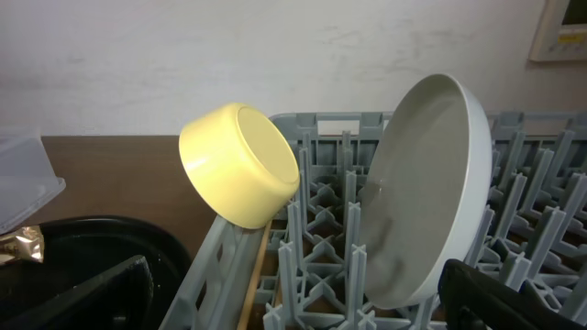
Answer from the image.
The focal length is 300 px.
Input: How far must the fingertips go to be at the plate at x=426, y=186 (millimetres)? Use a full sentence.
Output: Measured at the fingertips, my distance to the plate at x=426, y=186 is 183 mm.
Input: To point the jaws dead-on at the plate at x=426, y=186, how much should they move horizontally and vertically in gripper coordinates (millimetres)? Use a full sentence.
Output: The in-plane displacement from the gripper axis to the plate at x=426, y=186 amounts to 109 mm right and 45 mm down.
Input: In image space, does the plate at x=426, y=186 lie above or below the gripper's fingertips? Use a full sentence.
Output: In the frame, the plate at x=426, y=186 is above the gripper's fingertips.
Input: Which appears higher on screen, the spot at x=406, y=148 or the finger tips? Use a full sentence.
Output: The spot at x=406, y=148 is higher in the photo.
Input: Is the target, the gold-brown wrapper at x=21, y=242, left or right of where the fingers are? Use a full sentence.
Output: From the hand's current position, the gold-brown wrapper at x=21, y=242 is to the left.
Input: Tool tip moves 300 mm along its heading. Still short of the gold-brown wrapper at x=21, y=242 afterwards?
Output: no
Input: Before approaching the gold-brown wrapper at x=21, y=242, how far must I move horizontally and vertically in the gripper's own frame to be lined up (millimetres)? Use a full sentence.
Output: The alignment correction needed for the gold-brown wrapper at x=21, y=242 in the tool frame is 307 mm left and 149 mm down.
